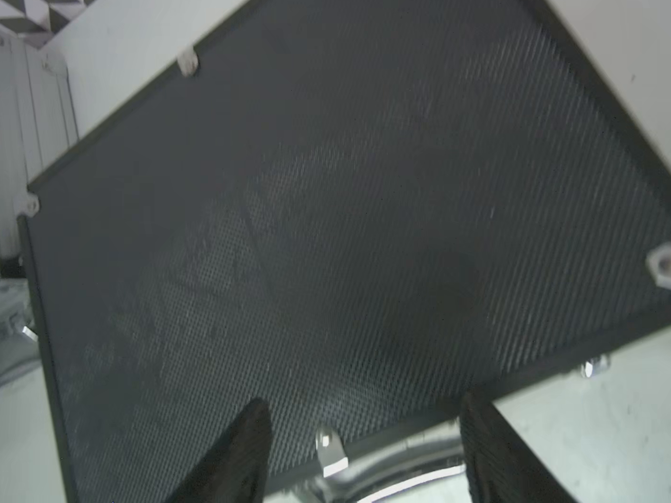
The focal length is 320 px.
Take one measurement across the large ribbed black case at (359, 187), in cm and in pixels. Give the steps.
True span ≈ 29.1 cm
Endpoints: (38, 320), (606, 87)
Span in the image = √((606 - 38)² + (320 - 87)²) = 614 px
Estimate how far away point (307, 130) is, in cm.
14.9
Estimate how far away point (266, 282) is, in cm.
14.4
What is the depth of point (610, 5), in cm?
17.2
